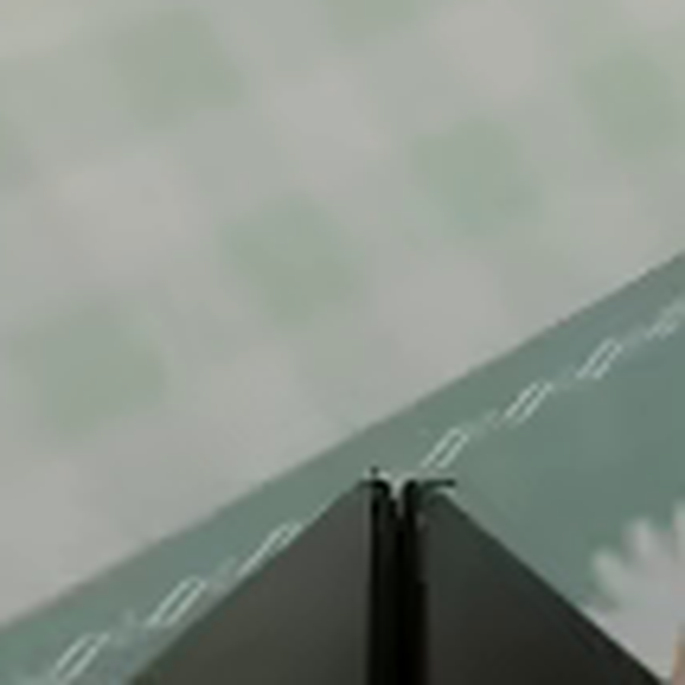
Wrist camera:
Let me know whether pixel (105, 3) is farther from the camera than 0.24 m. yes
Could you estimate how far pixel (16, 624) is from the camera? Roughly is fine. approx. 0.44 m
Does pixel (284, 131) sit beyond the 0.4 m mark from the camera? yes
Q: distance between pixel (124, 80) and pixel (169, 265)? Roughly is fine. approx. 0.06 m
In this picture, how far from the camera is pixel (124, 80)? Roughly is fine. approx. 0.51 m
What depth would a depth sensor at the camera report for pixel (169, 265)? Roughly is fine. approx. 0.49 m
